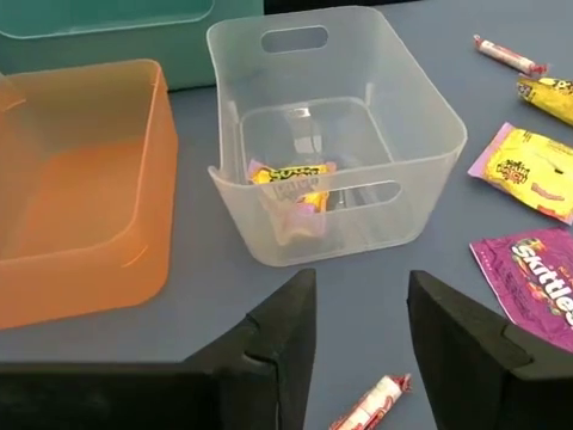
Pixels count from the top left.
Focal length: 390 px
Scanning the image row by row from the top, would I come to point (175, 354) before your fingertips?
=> no
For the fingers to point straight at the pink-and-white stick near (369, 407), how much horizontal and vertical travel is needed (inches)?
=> 0.3 inches to the right, then 3.7 inches down
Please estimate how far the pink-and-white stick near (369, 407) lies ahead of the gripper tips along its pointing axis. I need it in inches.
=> about 1.8 inches
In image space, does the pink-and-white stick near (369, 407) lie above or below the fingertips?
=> below
